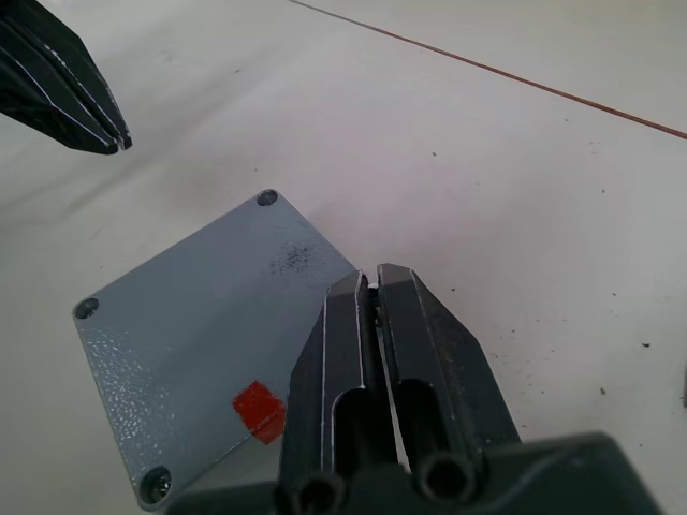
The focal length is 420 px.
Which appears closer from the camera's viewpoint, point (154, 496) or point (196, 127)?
point (154, 496)

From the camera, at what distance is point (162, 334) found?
0.107m

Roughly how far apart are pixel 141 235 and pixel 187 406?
0.138m

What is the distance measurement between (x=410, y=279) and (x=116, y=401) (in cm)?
7.4

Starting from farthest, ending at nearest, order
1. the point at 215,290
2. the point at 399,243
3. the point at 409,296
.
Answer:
the point at 399,243 → the point at 215,290 → the point at 409,296

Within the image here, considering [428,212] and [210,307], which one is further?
[428,212]

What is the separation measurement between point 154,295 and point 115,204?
0.135 metres

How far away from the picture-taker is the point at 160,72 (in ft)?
0.943

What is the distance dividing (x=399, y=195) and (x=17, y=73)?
0.141m

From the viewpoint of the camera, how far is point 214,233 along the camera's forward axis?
12.6cm

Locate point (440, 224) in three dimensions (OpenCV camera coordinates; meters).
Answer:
(0.042, -0.013, 0.181)

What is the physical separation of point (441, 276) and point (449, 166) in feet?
0.210

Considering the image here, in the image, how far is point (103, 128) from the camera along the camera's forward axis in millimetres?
122

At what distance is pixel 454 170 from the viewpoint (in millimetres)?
201

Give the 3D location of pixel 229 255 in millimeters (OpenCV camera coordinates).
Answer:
(-32, 0, 121)

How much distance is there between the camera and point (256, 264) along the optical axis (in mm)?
118

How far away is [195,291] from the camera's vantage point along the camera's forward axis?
0.114 metres

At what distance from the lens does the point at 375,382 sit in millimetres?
68

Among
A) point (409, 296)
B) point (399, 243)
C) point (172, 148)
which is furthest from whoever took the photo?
point (172, 148)

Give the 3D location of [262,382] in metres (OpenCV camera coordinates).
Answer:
(-0.018, 0.029, 0.097)

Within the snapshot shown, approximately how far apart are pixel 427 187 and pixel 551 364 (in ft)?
0.301

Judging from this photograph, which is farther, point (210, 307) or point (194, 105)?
point (194, 105)

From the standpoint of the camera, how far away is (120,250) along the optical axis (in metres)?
0.205
